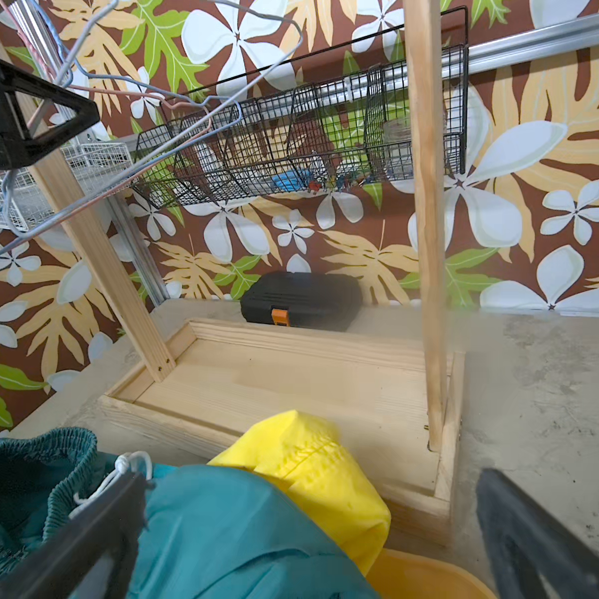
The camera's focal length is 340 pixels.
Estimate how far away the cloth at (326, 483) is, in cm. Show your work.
Physical size ~ 14.3 cm
Edges: (249, 428), (389, 528)
Size in pixels = sqrt((389 - 249)**2 + (528 - 428)**2) = 172 px
Distance from the camera = focal length * physical size / size in pixels = 340 * 14.3 / 172 = 28.3 cm
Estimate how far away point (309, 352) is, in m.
0.615
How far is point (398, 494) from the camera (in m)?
0.341
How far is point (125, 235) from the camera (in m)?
0.912
